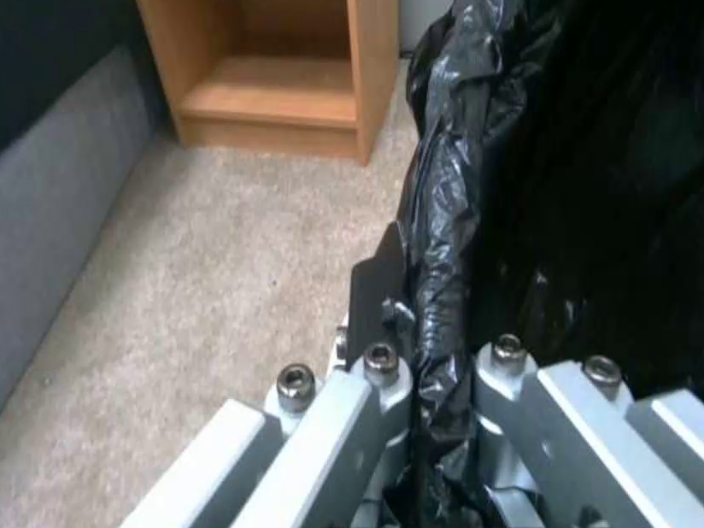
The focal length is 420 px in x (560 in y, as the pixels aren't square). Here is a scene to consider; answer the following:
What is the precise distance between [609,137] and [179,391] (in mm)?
485

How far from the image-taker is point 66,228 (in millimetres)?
605

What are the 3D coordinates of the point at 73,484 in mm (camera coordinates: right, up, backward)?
(-298, -178, -453)

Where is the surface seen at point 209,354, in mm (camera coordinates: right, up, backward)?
(-179, -86, -535)

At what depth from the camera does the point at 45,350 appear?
0.566m

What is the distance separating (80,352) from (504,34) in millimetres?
611

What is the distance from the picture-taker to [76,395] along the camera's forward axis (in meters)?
0.519

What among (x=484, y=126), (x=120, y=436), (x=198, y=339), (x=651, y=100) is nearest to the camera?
(x=484, y=126)

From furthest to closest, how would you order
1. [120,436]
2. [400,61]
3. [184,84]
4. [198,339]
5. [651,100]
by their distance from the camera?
[400,61]
[184,84]
[198,339]
[120,436]
[651,100]

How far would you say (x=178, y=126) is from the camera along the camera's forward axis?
825 mm

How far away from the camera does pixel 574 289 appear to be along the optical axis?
20.1 cm

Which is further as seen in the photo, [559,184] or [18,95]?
[18,95]

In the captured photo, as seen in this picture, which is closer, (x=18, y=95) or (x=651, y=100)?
(x=651, y=100)

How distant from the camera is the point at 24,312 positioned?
1.752 feet

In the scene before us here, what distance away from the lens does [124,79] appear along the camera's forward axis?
745mm

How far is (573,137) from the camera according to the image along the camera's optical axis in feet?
0.577

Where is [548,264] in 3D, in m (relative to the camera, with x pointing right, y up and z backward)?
(0.094, 0.000, -0.197)

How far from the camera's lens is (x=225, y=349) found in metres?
0.538

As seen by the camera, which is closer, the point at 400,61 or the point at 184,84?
the point at 184,84

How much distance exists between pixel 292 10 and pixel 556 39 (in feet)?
3.051

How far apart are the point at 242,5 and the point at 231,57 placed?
0.127 meters

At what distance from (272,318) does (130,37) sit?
0.507 m

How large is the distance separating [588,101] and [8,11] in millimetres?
621
